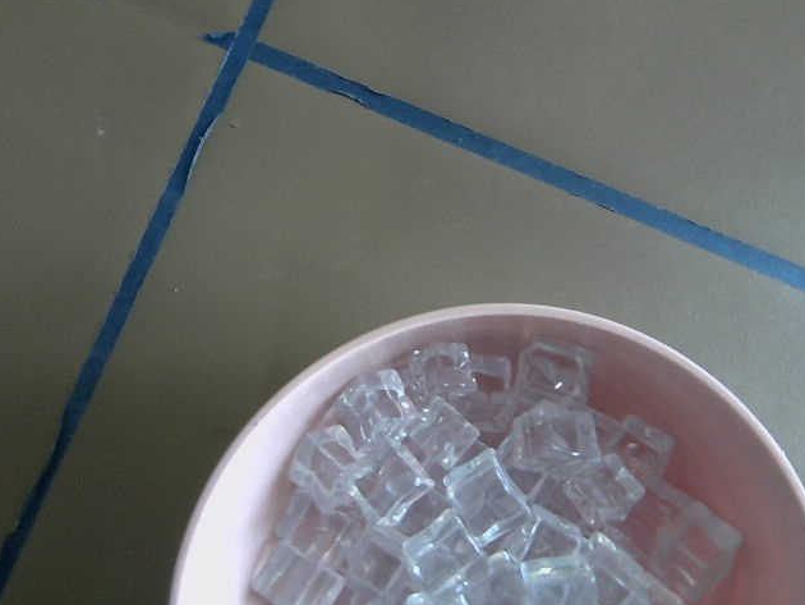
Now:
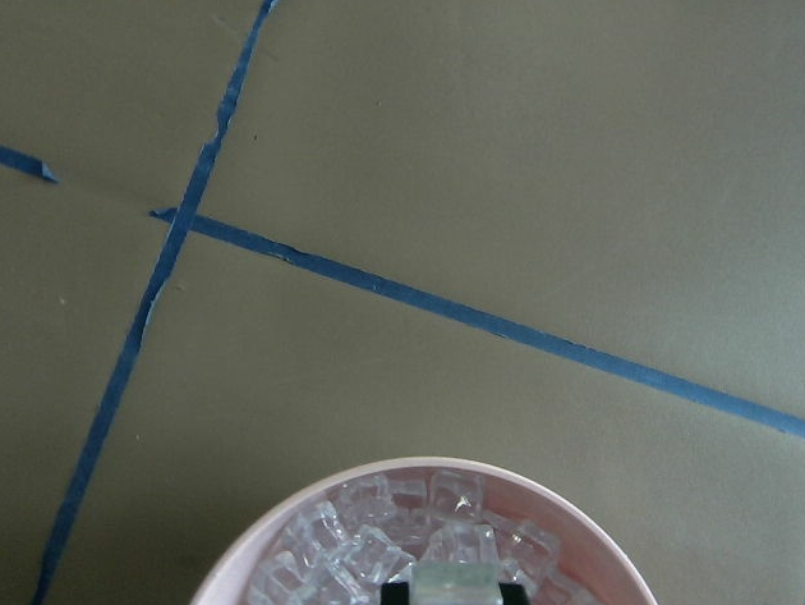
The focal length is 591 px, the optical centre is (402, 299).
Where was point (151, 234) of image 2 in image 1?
[204, 61]
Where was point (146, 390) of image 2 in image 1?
[188, 239]
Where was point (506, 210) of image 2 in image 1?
[627, 58]
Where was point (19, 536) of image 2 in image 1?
[41, 389]
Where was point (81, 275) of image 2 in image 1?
[122, 103]
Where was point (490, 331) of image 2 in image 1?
[594, 203]
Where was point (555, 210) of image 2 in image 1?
[687, 62]
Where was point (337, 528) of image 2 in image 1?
[403, 402]
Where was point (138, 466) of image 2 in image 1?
[175, 323]
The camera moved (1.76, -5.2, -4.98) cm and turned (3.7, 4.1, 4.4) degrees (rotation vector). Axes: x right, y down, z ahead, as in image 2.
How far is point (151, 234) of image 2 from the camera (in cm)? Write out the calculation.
In image 1: (204, 61)
Lens distortion: small
With the camera's turn undone = (204, 61) rotated by (-3.7, -4.1, -4.4) degrees = (144, 116)
Disparity in y = 116 - 234 = -118 px
Pixels from centre = 116 - 299 = -183 px
Depth = (focal length * move down - pixels from centre * move ahead) / disparity = (591 * (-5.2) - (-183) * (-4.98)) / (-118) = (-3073.2 - 911.34) / (-118) = -3984.54 / (-118) = 33.8 cm
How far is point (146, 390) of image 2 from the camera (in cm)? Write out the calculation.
In image 1: (188, 239)
Lens distortion: small
With the camera's turn undone = (188, 239) rotated by (-3.7, -4.1, -4.4) degrees = (137, 295)
Disparity in y = 295 - 390 = -95 px
Pixels from centre = 295 - 299 = -4 px
Depth = (focal length * move down - pixels from centre * move ahead) / disparity = (591 * (-5.2) - (-4) * (-4.98)) / (-95) = (-3073.2 - 19.92) / (-95) = -3093.12 / (-95) = 32.6 cm
